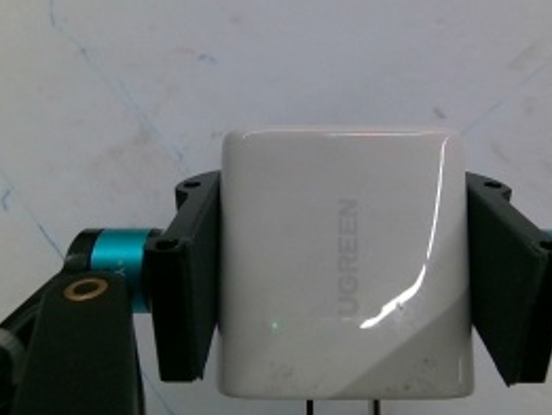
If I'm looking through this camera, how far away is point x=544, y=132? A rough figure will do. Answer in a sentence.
Point x=544, y=132 sits 17 cm from the camera.

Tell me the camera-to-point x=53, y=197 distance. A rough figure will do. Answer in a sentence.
Point x=53, y=197 sits 17 cm from the camera.

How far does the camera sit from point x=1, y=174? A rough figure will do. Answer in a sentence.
From where the picture was taken, point x=1, y=174 is about 18 cm away.

